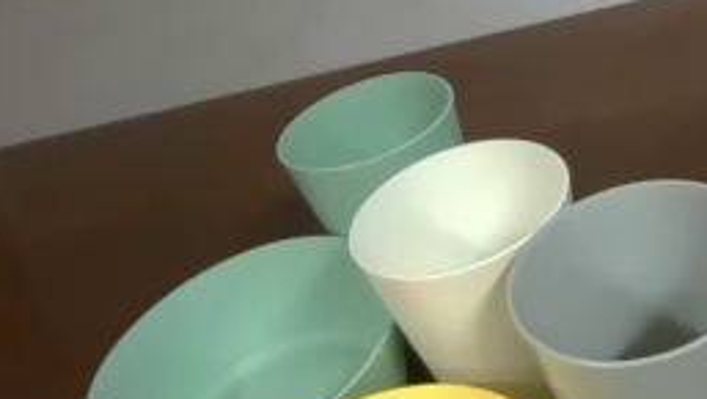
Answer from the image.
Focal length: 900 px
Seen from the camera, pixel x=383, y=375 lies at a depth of 12.2 inches.
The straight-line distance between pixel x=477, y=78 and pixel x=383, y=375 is 12.1 inches.
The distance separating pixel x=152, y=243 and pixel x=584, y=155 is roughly 10.1 inches.
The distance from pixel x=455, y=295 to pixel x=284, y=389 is 5.5 inches.
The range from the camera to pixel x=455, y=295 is 10.8 inches.
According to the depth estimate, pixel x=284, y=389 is 15.4 inches from the camera.
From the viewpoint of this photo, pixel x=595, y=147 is 17.9 inches away.
